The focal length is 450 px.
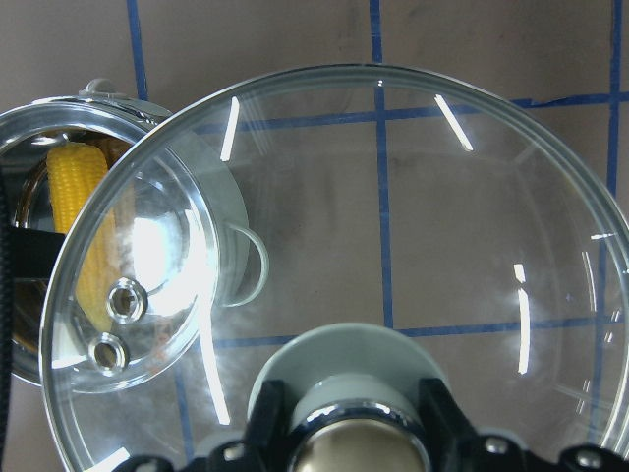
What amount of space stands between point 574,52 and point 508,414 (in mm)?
368

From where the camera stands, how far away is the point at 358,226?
484 mm

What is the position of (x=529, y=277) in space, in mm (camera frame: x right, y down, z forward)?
(205, 44, 445)

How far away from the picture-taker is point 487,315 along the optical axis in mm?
486

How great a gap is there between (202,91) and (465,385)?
1.379ft

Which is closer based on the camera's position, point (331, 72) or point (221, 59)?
point (331, 72)

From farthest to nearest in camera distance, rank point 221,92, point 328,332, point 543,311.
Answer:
1. point 543,311
2. point 221,92
3. point 328,332

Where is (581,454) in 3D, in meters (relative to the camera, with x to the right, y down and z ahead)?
(0.059, 0.051, 0.103)

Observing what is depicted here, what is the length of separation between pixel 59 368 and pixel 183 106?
33.5 centimetres

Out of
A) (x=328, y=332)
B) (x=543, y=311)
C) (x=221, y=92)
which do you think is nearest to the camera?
(x=328, y=332)

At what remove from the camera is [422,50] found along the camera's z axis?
0.455 metres

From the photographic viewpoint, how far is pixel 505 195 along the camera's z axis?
418 millimetres

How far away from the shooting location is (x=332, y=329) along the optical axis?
0.152 m

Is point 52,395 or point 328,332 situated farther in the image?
point 52,395

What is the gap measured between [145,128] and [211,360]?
0.194 metres

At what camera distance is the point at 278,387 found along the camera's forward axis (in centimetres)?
14.0

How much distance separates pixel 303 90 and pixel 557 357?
1.277 feet

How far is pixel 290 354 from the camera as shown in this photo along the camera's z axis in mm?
149

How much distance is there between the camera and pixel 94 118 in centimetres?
34.9

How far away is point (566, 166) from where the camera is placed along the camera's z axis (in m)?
0.201

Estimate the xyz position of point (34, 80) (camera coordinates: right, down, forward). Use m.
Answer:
(-0.296, -0.159, 0.468)

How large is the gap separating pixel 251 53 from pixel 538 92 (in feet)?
0.961

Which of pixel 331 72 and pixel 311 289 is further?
pixel 311 289
